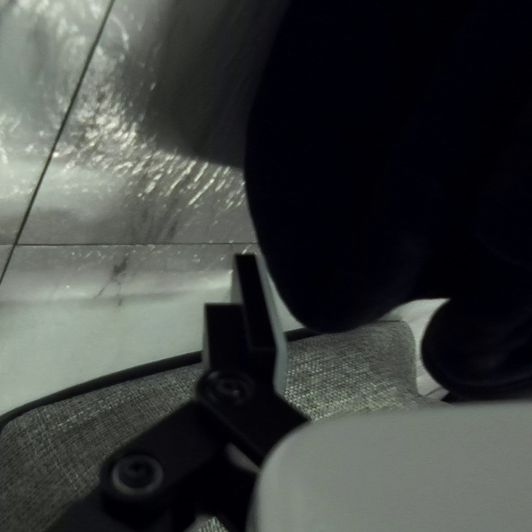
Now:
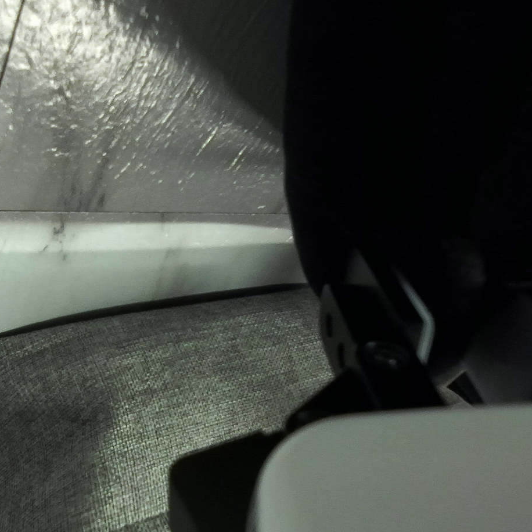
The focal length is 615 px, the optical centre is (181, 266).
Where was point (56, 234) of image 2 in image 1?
[116, 273]
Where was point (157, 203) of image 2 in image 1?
[229, 232]
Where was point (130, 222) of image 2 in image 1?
[197, 256]
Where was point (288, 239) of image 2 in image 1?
hidden
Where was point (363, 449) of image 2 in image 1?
on the gripper
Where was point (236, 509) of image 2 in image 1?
on the gripper
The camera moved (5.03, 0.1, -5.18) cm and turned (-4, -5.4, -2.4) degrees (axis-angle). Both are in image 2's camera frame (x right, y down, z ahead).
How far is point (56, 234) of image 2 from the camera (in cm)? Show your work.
Same point in image 1: (116, 273)
Lens distortion: small
With the camera's turn undone = (116, 273) rotated by (4, 5.4, 2.4) degrees = (175, 229)
Disparity in x = 175 - 56 = 119 px
Pixels from centre = 175 - 181 = -6 px
Depth = (focal length * move right - pixels from centre * move ahead) / disparity = (615 * 5.03 - (-6) * (-5.18)) / 119 = (3093.45 - 31.08) / 119 = 3062.37 / 119 = 25.7 cm
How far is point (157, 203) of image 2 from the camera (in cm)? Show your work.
Same point in image 1: (229, 232)
Lens distortion: small
With the camera's turn undone = (229, 232) rotated by (4, 5.4, 2.4) degrees = (291, 191)
Disparity in x = 291 - 157 = 134 px
Pixels from centre = 291 - 181 = 110 px
Depth = (focal length * move right - pixels from centre * move ahead) / disparity = (615 * 5.03 - 110 * (-5.18)) / 134 = (3093.45 - (-569.8)) / 134 = 3663.25 / 134 = 27.3 cm
